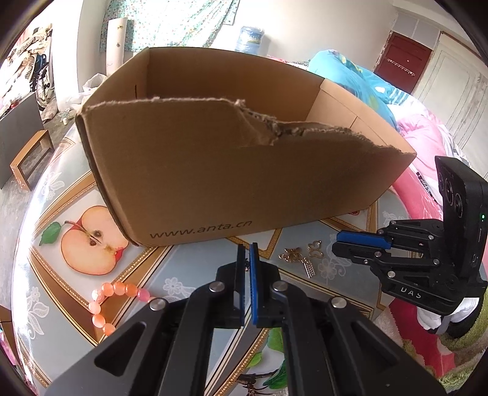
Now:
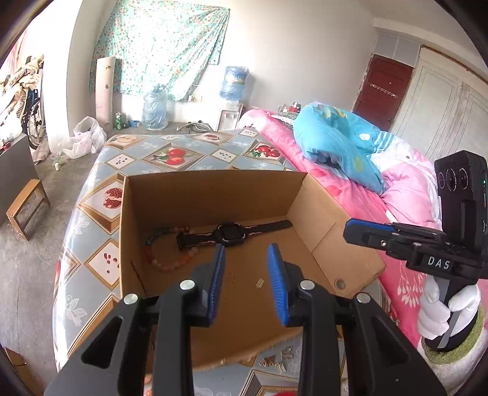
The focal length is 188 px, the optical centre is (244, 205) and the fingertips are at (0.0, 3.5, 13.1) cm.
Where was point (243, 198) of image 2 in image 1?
[260, 87]
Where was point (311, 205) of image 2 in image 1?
[331, 106]
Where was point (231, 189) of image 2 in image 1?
[248, 73]
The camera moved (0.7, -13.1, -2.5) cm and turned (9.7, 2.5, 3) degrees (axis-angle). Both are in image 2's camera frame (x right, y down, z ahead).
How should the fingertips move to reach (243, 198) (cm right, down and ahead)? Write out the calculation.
Same point in image 1: (260, 87)
Lens distortion: too large to triangulate
Depth: about 30.8 cm
Right of the camera = (x - centre x) * depth / focal length = (243 - 244) * 30.8 / 188 = -0.2 cm
Down from the camera = (y - centre y) * depth / focal length = (198 - 205) * 30.8 / 188 = -1.1 cm
Offset = (right, down, depth) - fingertips = (-0.2, -1.1, 30.8) - (0.0, 3.5, 13.1) = (-0.2, -4.6, 17.7) cm
Between the fingers? no
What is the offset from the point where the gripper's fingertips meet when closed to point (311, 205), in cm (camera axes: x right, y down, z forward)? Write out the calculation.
Same point in image 1: (331, 106)
Lens distortion: too large to triangulate
Depth: about 32.2 cm
Right of the camera: about 12.2 cm
Down from the camera: about 0.1 cm
Offset = (right, down, depth) - fingertips = (12.2, 0.1, 32.2) - (0.0, 3.5, 13.1) = (12.2, -3.4, 19.1) cm
Between the fingers? no
